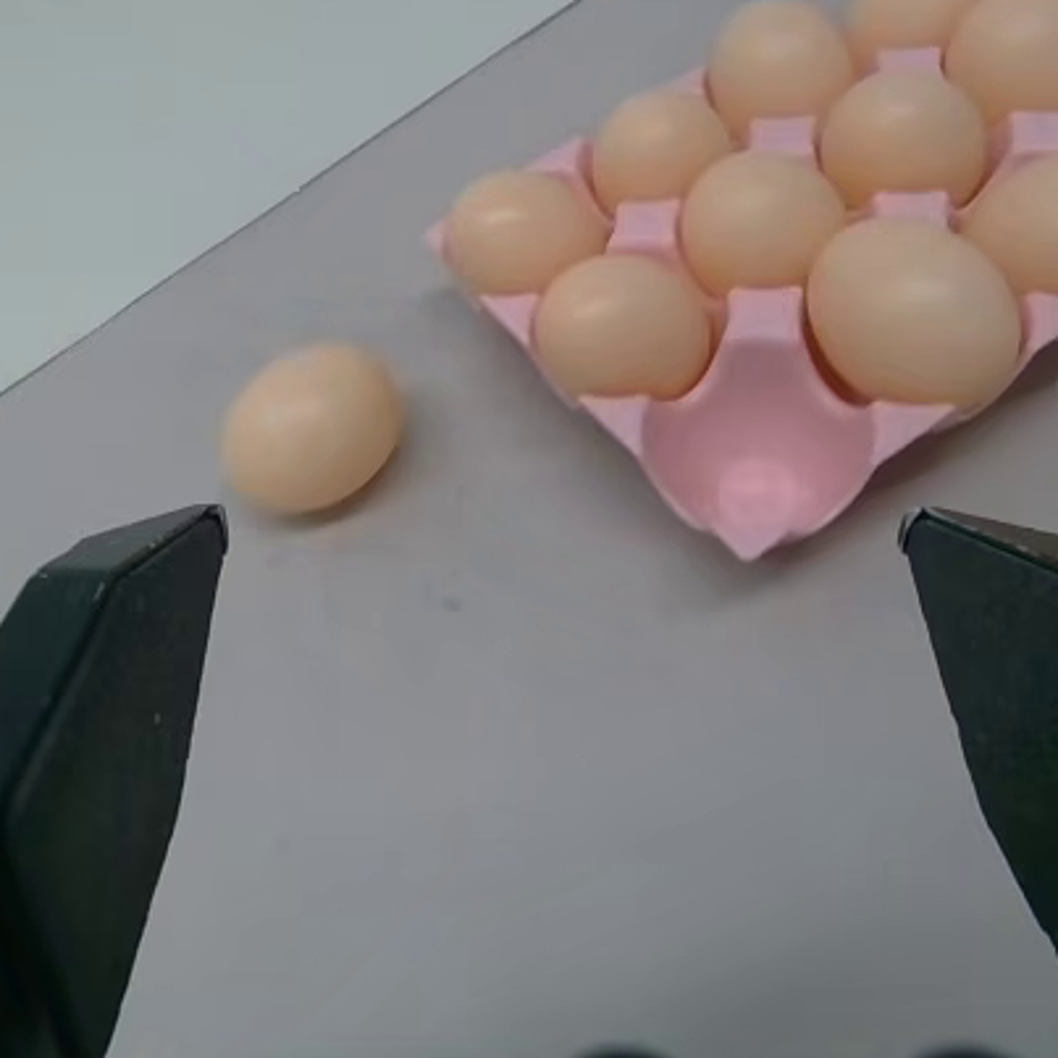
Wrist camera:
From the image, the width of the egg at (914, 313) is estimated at 4.4 centimetres.
